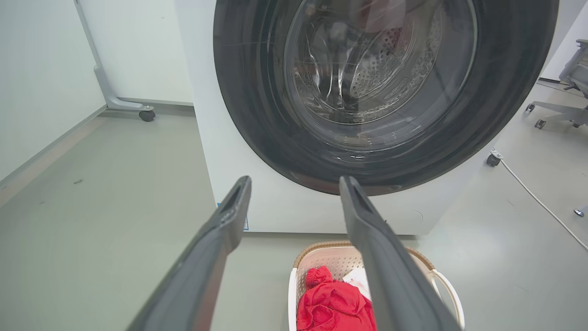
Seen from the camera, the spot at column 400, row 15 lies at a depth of 335mm.
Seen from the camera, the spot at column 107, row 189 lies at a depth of 665mm.
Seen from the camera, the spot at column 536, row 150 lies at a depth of 1363mm.
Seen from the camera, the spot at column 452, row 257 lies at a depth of 692mm.
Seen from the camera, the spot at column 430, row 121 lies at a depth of 419mm.
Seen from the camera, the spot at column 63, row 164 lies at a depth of 708mm.
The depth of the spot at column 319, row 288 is 441mm.
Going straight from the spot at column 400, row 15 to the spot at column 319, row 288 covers 495mm.
